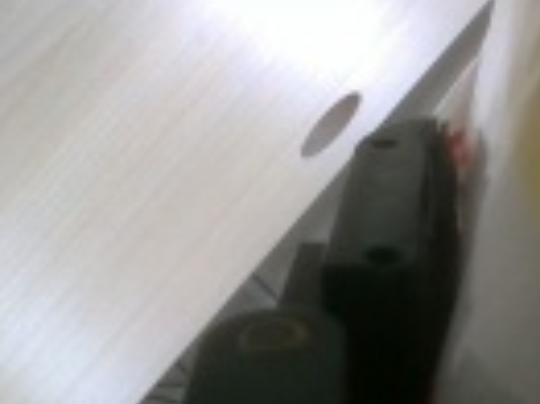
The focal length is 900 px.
Operator: Next, the distance between the surface at column 418, row 360 and the surface at column 129, row 212.
A: 7 centimeters B: 3 centimeters C: 33 centimeters D: 15 centimeters
Robot: C
Operator: Next, the distance between the surface at column 319, row 331 and the surface at column 35, row 109.
A: 51 centimeters B: 24 centimeters C: 11 centimeters D: 112 centimeters
Robot: B
Operator: Next, the distance between the surface at column 113, row 389 and the surface at column 14, row 249.
A: 15 centimeters B: 24 centimeters
Robot: B
